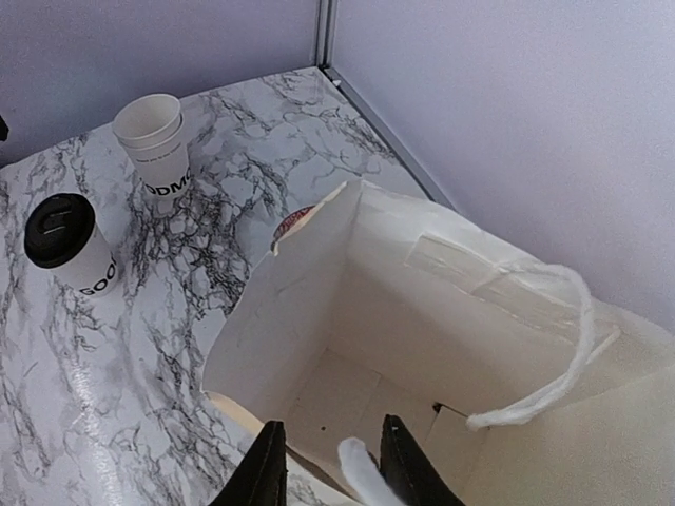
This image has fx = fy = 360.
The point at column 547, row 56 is 10.2 inches above the table.
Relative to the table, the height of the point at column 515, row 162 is 5.2 inches.
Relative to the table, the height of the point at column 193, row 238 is 0.0 inches.
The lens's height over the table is 15.0 inches.
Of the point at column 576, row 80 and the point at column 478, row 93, the point at column 478, row 93 is lower.
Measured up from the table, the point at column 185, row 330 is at 0.0 inches.
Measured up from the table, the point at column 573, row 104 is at 9.4 inches.
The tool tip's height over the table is 10.8 inches.
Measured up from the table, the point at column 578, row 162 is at 7.7 inches.
